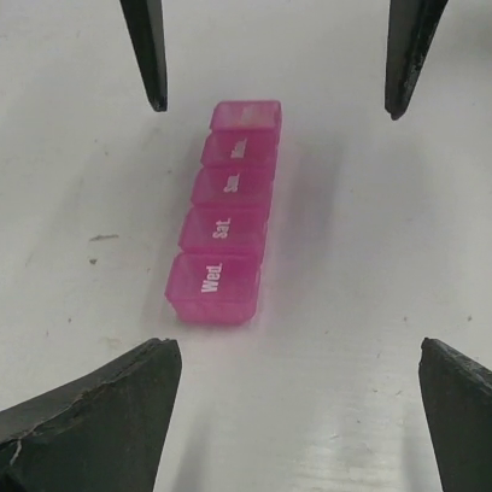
Q: Is the pink pill organiser near [214, 282] less than 5.6 centimeters from the gripper's fingertips? True or false?
A: False
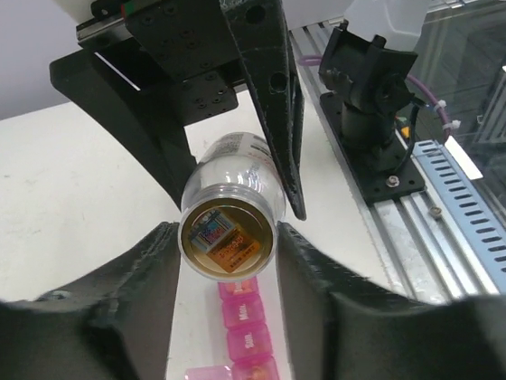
Q: Is the bottle less than 0.9 centimeters from the gripper's fingertips? True or false?
A: False
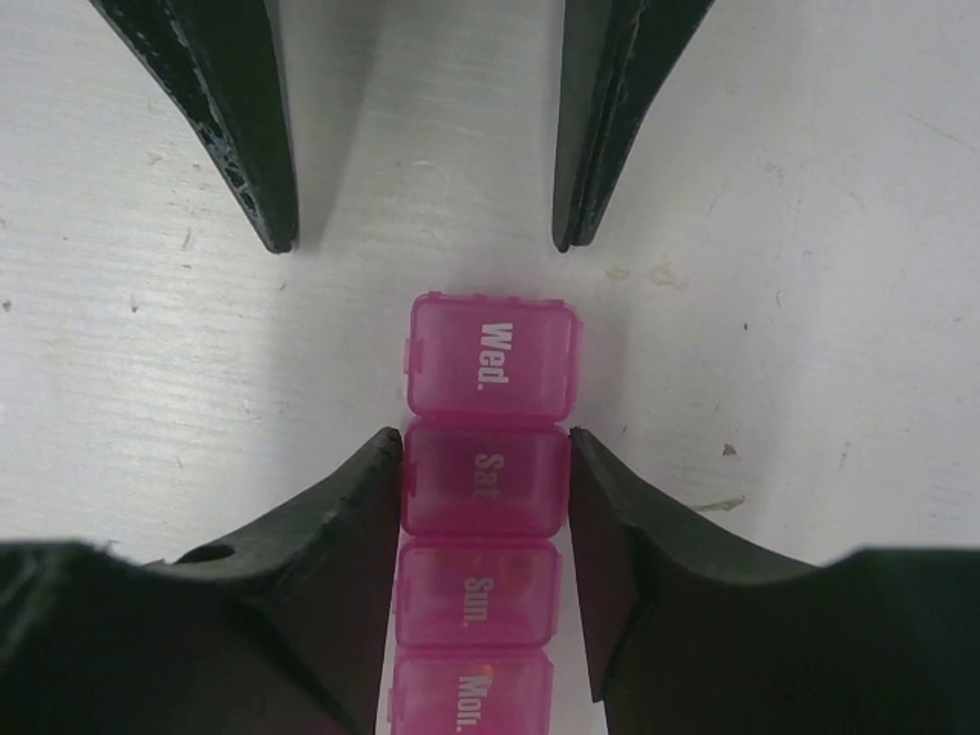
Q: Is the lid near [464, 593] less than 5 centimeters from the gripper's fingertips? True or false?
A: True
